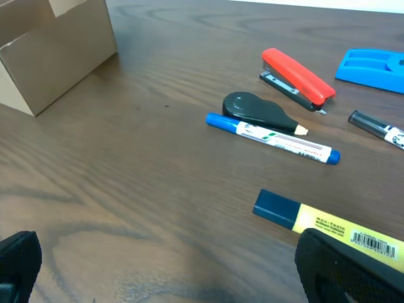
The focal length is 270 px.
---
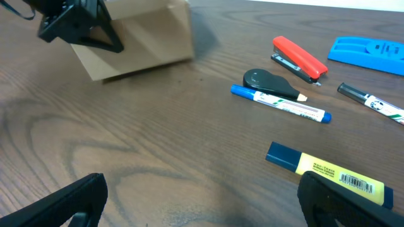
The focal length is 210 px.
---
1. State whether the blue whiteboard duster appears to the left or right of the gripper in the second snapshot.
right
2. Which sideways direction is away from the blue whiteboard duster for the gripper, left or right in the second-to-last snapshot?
left
